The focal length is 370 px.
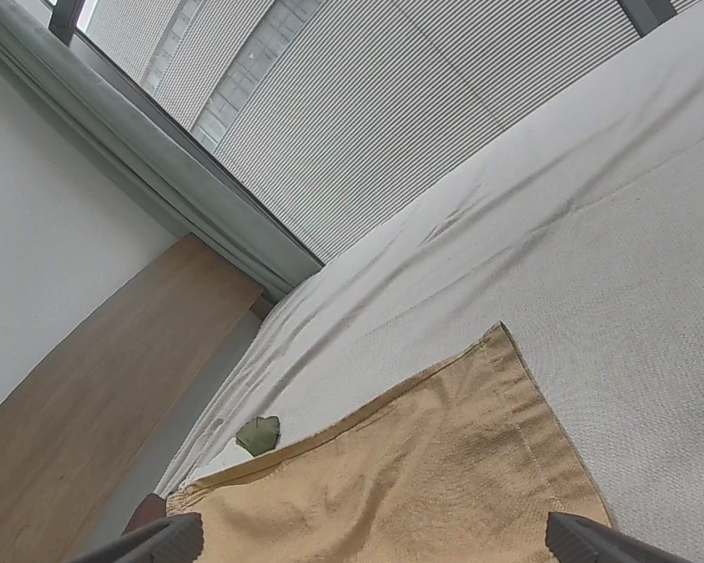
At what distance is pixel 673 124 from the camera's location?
1.031 ft

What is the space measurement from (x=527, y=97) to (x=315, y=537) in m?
1.152

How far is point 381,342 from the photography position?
0.475 meters

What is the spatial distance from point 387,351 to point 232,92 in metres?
1.194

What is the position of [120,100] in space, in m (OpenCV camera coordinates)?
(-0.856, -0.691, 1.194)

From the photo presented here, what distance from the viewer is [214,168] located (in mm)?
1358

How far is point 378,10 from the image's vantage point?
96.6cm

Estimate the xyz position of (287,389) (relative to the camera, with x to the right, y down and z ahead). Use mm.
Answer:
(-117, 189, 630)

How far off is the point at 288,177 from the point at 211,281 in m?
0.484

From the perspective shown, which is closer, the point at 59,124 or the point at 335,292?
the point at 335,292

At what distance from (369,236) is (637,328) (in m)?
0.988

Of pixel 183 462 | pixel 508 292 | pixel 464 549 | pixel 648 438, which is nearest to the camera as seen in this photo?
pixel 648 438

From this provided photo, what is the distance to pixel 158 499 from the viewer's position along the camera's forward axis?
56.7 cm

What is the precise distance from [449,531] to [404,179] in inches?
44.50

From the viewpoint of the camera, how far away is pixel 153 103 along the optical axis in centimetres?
134.8

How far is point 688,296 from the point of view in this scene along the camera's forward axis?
177 mm

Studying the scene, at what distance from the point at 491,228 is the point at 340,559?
428 mm

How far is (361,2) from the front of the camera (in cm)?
96.6

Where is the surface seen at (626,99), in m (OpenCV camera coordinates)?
(0.415, -0.296, 0.460)

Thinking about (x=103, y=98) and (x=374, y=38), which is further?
(x=103, y=98)

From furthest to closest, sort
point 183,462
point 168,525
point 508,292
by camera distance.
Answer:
point 183,462 > point 508,292 > point 168,525

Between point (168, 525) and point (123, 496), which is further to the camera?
point (123, 496)

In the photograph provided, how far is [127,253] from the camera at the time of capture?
1286mm
